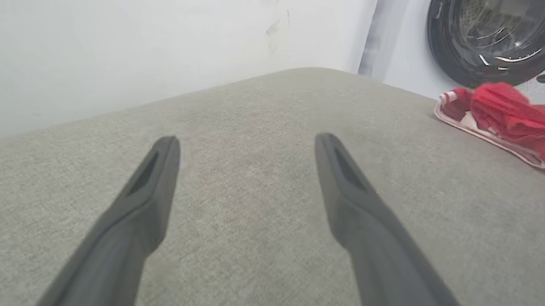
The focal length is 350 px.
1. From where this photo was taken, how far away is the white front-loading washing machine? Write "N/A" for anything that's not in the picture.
96.3 cm
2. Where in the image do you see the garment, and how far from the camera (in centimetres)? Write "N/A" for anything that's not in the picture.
<524, 124>, 36.1 cm
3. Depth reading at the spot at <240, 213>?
21.7 cm
